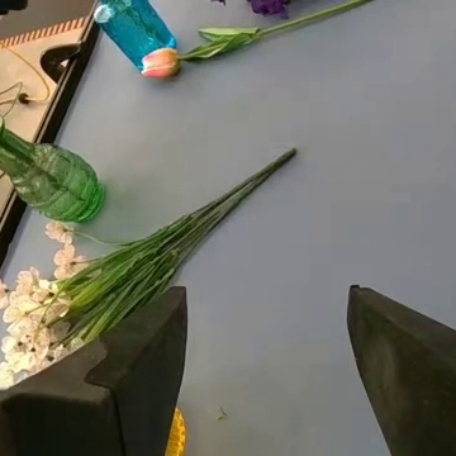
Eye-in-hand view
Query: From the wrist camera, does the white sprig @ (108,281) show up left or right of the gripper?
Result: Going by the photo, left.
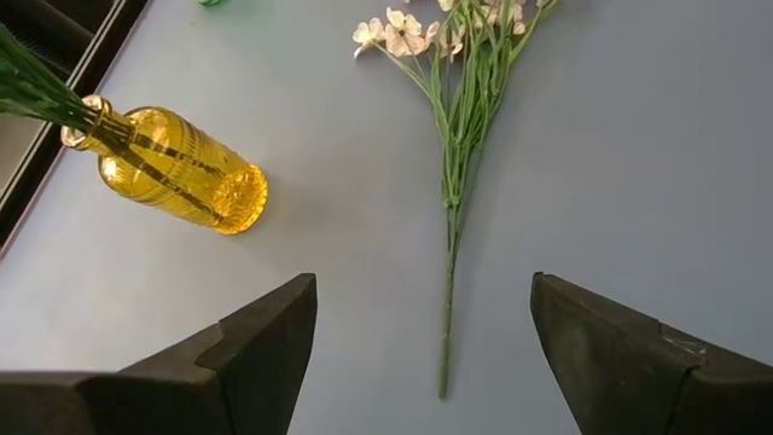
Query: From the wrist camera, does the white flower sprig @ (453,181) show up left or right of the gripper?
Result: Going by the photo, right.
